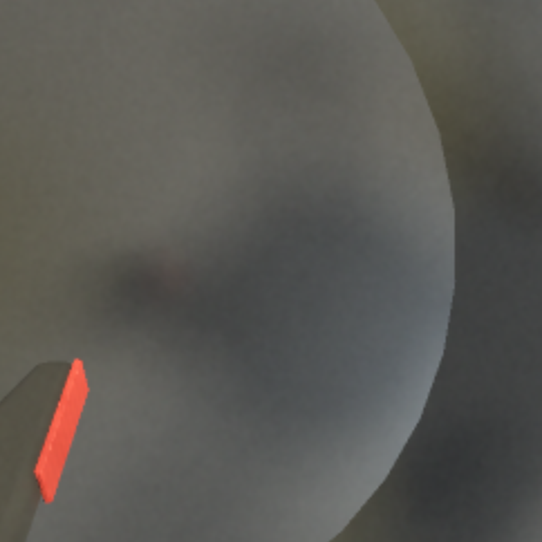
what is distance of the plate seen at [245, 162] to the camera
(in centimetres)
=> 13.3
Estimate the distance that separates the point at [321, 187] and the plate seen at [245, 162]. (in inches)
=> 0.5
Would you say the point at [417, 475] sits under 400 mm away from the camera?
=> yes
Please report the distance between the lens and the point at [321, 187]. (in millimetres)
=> 134
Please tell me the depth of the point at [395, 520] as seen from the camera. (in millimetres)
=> 148
